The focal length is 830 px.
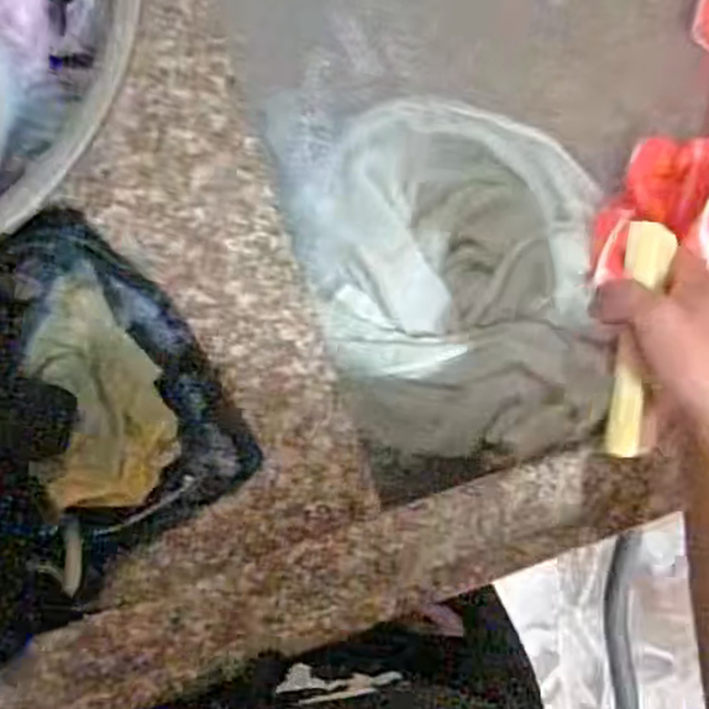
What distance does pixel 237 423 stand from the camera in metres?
0.53

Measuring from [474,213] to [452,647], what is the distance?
0.35m

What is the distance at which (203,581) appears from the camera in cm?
49.0

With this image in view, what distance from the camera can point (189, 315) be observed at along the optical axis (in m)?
0.53

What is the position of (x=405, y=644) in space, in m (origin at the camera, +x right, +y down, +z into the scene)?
(0.029, 0.167, 0.465)

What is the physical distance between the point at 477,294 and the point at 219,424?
24.1 cm

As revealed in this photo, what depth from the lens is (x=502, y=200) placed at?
669mm

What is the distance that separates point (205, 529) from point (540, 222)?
34.8cm

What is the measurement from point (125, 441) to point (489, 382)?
277mm

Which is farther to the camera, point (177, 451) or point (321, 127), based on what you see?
point (321, 127)

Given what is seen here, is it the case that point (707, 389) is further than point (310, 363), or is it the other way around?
point (310, 363)

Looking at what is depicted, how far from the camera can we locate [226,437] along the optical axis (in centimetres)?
52.2

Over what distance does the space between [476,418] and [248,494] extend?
0.21 m

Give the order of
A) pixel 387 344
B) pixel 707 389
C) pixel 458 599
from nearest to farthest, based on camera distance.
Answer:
pixel 707 389
pixel 458 599
pixel 387 344

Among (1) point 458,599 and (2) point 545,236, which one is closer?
(1) point 458,599

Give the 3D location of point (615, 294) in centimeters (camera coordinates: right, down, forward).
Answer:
(14.0, -3.1, 44.1)

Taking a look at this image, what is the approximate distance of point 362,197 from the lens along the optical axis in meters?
0.65

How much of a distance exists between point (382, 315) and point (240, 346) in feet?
0.46

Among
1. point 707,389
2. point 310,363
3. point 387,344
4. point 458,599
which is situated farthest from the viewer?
point 387,344

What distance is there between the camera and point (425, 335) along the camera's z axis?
63.1 centimetres

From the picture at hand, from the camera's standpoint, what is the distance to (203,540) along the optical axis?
1.642ft

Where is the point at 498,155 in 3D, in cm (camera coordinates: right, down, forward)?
(11.7, -15.8, 67.8)

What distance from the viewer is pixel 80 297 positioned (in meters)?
0.52
